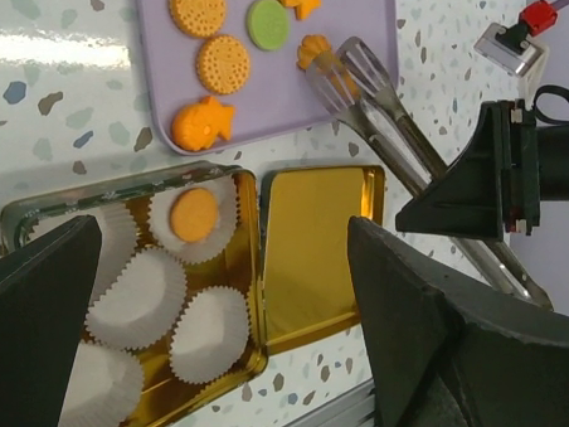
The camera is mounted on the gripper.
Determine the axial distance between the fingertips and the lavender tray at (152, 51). 212 mm
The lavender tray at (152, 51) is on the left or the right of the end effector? left
